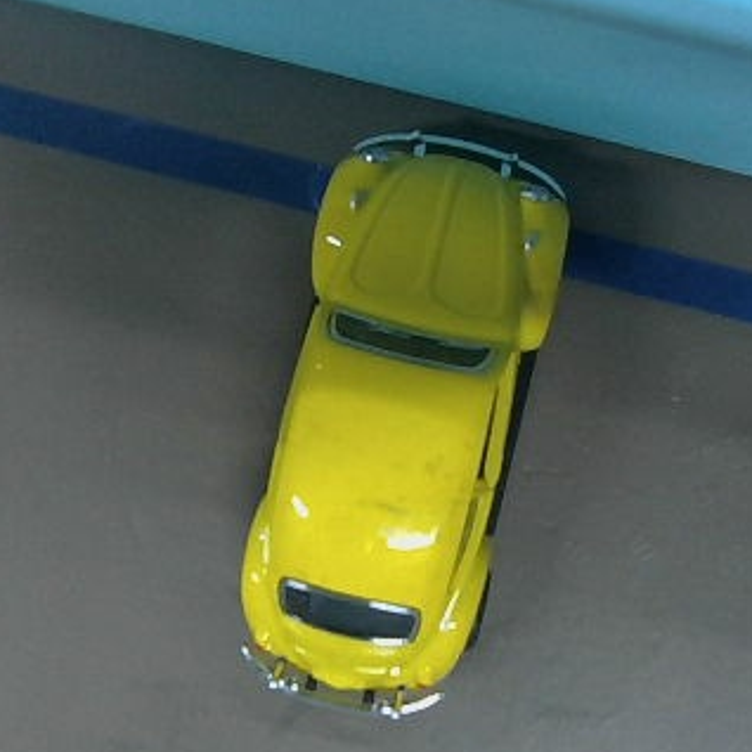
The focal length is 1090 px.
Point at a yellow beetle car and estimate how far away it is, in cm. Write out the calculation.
Pixel: (441, 240)
Endpoints: (289, 397), (510, 449)
Size in pixels = sqrt((510 - 289)^2 + (449 - 397)^2) = 227 px
True size ≈ 4.3 cm
Depth = focal length * true size / size in pixels = 1090 * 4.3 / 227 = 20.6 cm
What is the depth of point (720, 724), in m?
0.23
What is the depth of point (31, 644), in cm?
23.2
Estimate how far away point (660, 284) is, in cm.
22.7
